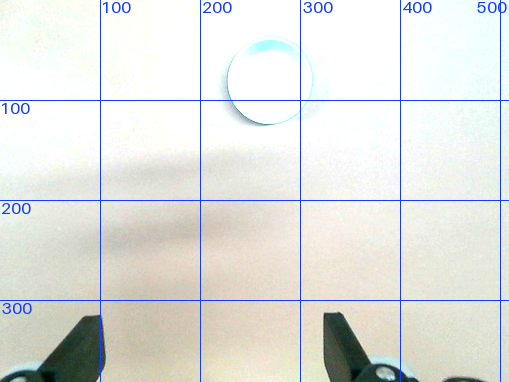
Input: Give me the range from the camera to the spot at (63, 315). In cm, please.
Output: approximately 67.2 cm
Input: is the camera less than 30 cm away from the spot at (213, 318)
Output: no
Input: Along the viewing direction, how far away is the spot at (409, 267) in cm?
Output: approximately 64.2 cm
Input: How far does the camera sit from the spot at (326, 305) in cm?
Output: approximately 66.0 cm
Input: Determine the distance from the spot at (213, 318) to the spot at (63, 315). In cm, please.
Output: approximately 27.8 cm
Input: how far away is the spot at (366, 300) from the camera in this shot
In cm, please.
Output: approximately 65.7 cm
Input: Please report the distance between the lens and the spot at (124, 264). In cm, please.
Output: approximately 64.8 cm
